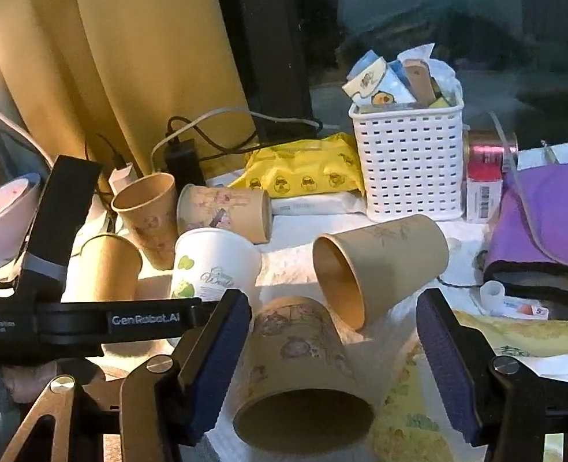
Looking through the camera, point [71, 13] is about 32.2 cm away.
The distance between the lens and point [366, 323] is 22.3 cm.
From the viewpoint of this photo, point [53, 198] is 15.4 cm away.
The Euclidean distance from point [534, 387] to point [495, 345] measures 10.6 cm.
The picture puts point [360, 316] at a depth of 25.3 cm.
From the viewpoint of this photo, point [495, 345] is 14.9 cm away.
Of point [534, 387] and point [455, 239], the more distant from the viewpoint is point [455, 239].
